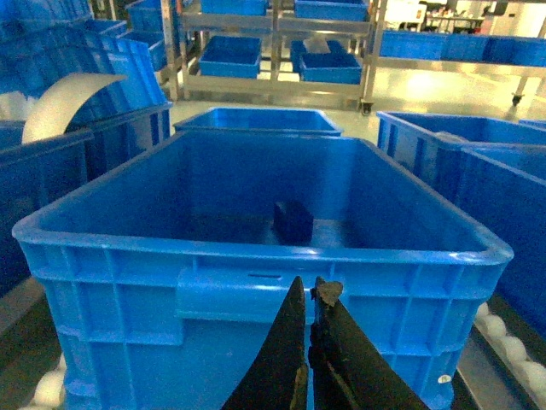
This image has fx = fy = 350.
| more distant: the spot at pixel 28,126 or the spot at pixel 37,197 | spot at pixel 28,126 |
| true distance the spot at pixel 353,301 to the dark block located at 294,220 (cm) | 33.3 |
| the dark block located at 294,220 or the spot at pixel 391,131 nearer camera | dark block located at 294,220 |
